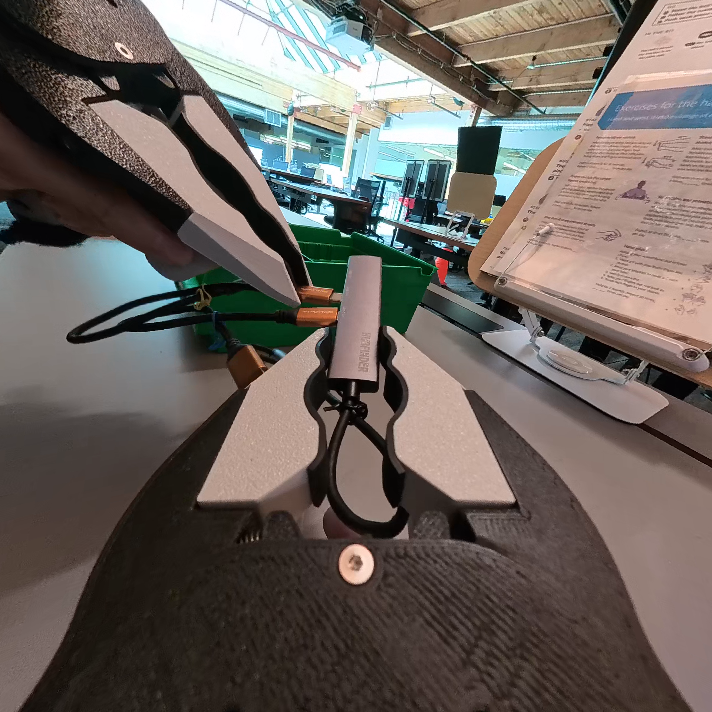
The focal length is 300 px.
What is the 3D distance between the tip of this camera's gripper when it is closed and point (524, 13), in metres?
6.82

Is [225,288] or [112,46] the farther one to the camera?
[225,288]

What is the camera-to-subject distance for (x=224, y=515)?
2.37 inches

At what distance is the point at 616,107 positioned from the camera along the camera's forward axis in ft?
1.23

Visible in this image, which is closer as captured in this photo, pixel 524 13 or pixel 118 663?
pixel 118 663

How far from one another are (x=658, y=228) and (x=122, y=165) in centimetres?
46.5

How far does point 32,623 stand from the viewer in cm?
11.9

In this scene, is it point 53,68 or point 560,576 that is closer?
point 560,576

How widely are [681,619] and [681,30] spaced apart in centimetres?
62.0

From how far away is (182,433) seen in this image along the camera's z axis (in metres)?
0.21

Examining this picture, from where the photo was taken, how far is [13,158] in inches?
4.34

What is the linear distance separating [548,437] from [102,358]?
1.388ft

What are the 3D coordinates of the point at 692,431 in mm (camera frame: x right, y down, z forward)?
(408, 91, 363)

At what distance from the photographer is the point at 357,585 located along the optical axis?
4.7 cm

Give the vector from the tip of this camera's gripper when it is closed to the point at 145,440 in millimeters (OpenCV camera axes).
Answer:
(-142, 71, 49)

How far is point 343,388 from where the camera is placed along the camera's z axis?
123mm

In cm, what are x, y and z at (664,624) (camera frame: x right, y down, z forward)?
(17.2, 14.9, 16.6)

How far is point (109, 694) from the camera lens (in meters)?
0.04

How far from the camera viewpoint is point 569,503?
63 millimetres

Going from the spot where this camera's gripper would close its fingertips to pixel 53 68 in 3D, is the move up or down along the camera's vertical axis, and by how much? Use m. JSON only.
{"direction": "up", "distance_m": 0.076}

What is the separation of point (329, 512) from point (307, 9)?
6.42m

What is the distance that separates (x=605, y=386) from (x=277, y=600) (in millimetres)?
514

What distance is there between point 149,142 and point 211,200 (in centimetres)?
2.6

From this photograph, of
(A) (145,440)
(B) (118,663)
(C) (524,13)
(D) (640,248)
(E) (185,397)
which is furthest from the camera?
(C) (524,13)

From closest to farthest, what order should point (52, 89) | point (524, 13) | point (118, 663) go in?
point (118, 663) → point (52, 89) → point (524, 13)

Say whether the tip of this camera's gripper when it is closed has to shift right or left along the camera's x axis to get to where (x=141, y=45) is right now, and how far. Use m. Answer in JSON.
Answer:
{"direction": "left", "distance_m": 0.086}

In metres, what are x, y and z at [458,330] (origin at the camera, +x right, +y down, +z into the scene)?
(0.173, -0.042, 0.503)
